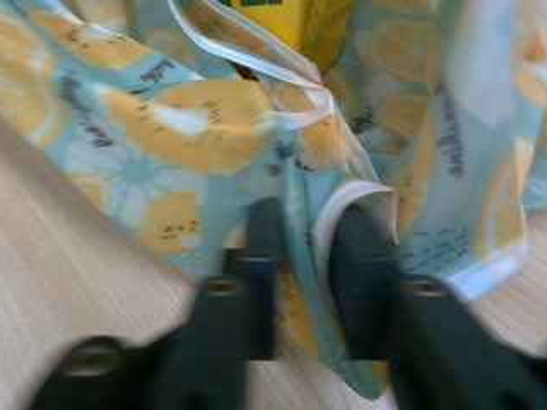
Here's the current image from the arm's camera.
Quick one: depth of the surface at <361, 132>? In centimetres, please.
about 16.4 cm

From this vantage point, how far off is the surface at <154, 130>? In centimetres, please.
about 12.2 cm

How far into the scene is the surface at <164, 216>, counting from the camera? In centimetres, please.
about 12.3 cm

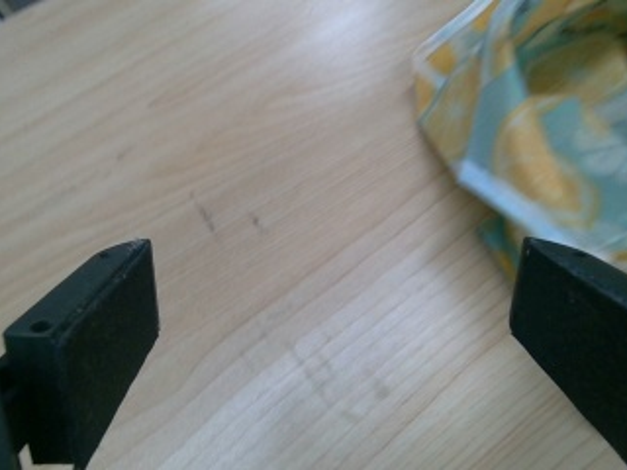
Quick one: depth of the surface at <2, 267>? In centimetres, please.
about 22.3 cm

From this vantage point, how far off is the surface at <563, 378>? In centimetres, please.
about 8.6 cm

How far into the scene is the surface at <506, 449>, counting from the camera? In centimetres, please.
about 16.1 cm

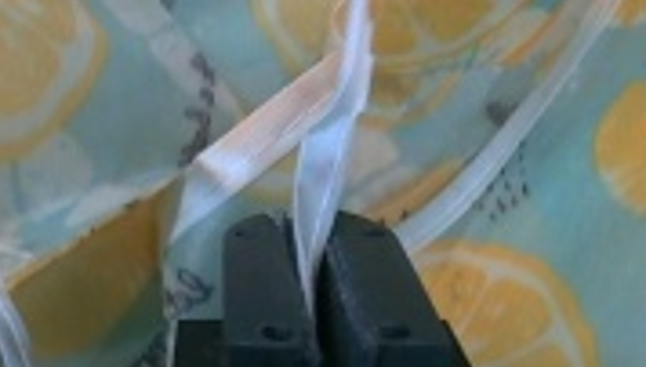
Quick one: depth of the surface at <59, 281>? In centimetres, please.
about 9.7 cm

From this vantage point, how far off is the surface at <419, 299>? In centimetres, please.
about 8.4 cm

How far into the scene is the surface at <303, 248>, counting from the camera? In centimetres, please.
about 10.0 cm

